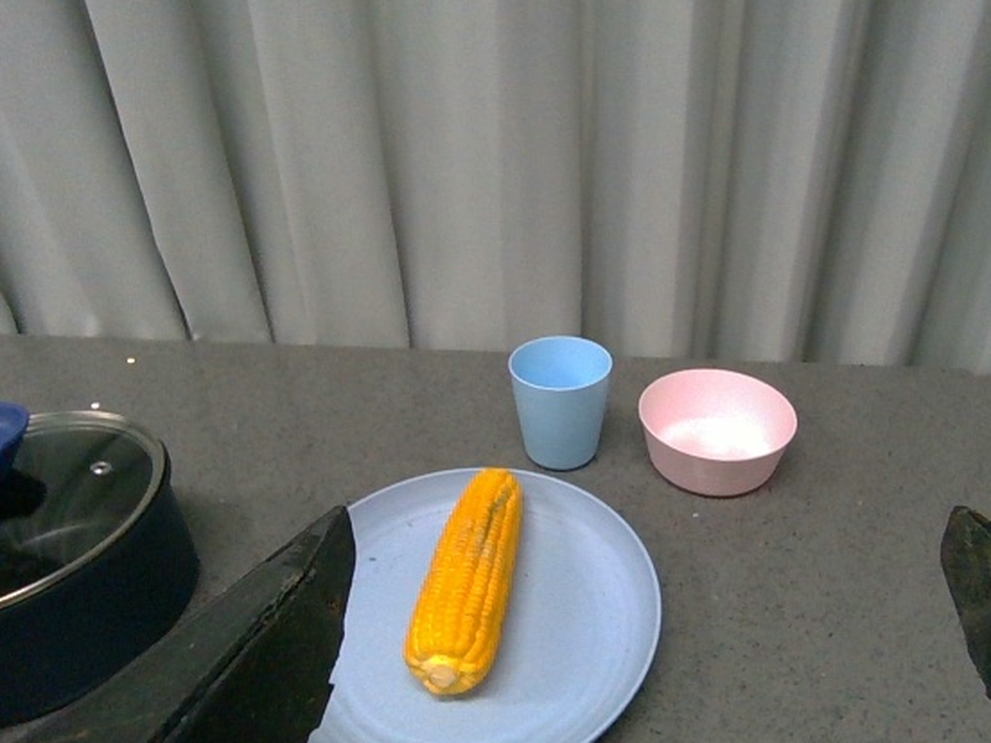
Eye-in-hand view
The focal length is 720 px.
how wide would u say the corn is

4.7 cm.

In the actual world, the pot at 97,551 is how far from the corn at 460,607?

18.8 cm.

